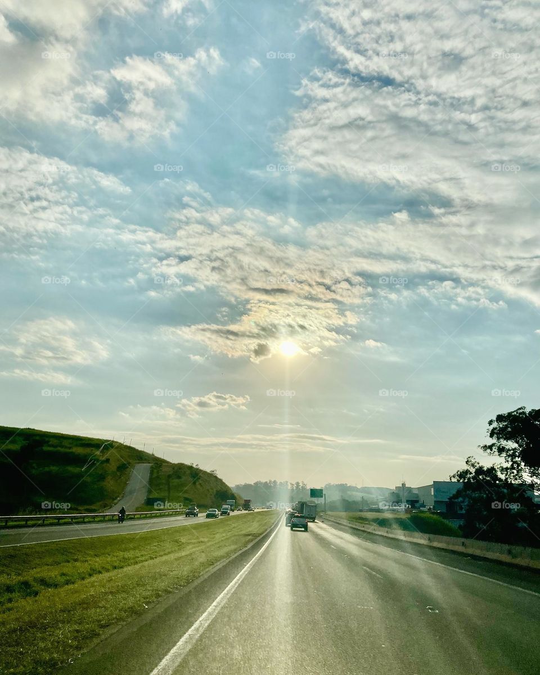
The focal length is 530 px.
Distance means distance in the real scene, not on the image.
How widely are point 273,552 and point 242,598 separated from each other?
52.7ft

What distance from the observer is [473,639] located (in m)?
8.86

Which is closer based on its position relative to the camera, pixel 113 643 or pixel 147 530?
pixel 113 643

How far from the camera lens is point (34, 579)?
606 inches

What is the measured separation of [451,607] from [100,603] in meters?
7.93

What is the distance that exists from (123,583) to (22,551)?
9.21m

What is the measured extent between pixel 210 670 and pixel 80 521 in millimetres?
49308

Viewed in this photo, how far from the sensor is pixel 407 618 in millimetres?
10594

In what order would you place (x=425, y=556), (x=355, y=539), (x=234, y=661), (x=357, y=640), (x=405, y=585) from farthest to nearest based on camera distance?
(x=355, y=539)
(x=425, y=556)
(x=405, y=585)
(x=357, y=640)
(x=234, y=661)

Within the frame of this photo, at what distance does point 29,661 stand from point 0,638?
5.49ft

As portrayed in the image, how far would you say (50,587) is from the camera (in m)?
15.1

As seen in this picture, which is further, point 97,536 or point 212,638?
point 97,536

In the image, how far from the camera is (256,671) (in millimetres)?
6828

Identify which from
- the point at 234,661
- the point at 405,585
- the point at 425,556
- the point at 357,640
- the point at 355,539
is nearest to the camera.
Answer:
the point at 234,661

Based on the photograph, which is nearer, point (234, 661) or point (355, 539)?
point (234, 661)

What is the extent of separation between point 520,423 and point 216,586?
146 ft

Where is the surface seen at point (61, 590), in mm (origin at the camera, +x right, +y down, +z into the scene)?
(-5417, 6569, 13648)

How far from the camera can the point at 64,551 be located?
23234 millimetres

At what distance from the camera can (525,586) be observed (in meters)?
16.7

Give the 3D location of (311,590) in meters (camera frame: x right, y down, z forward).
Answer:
(1.15, 6.96, 14.49)

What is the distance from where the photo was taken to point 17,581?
14695 millimetres

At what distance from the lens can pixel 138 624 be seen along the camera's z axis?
31.3 ft

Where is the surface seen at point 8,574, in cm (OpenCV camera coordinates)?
(-834, 755, 1680)
